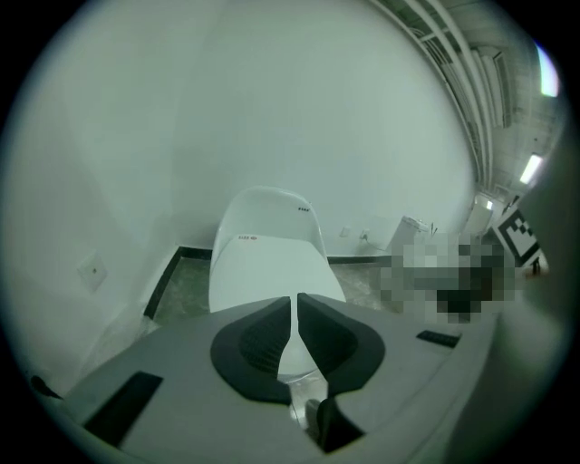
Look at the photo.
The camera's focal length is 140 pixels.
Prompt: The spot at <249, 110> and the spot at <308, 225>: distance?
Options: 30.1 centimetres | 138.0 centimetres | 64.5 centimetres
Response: 64.5 centimetres

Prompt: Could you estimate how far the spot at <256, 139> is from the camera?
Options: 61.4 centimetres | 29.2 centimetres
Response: 61.4 centimetres

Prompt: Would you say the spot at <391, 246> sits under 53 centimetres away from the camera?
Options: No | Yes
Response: No

